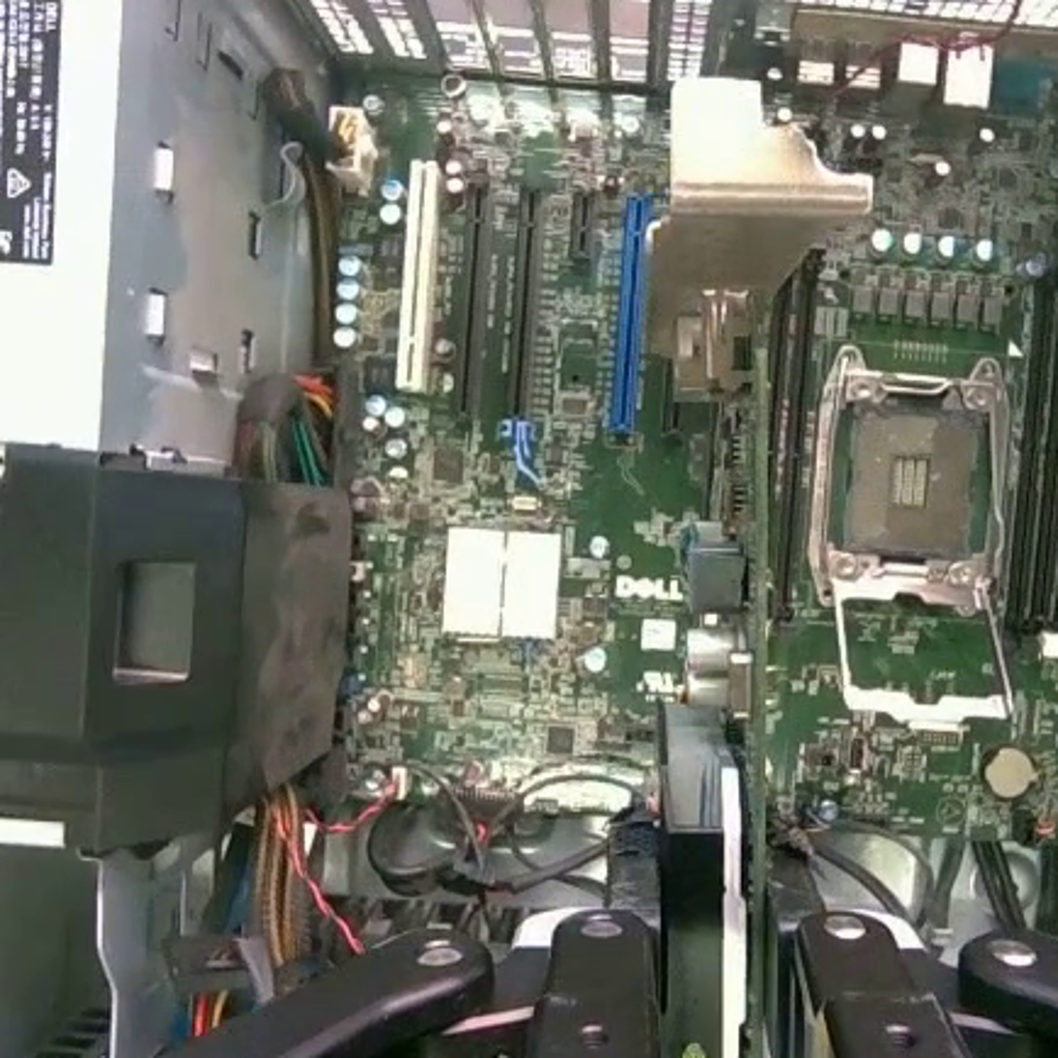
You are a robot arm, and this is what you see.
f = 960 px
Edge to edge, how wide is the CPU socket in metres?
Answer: 0.077
